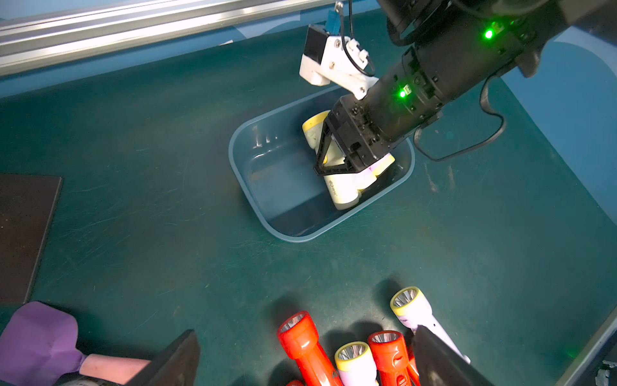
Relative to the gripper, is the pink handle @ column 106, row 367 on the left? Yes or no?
Yes
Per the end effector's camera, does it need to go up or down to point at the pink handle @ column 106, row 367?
Down
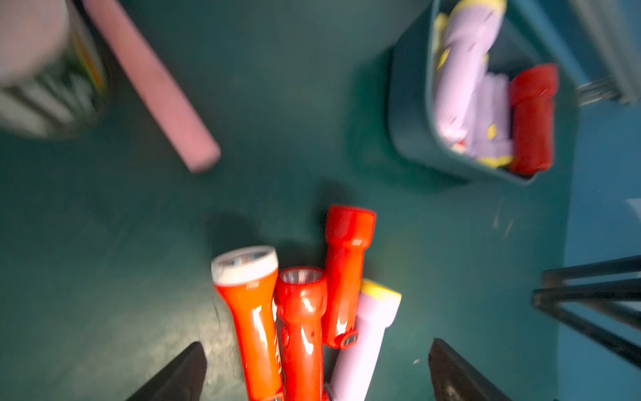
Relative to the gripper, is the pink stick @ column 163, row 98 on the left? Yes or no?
Yes
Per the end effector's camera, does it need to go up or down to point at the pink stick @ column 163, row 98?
Up
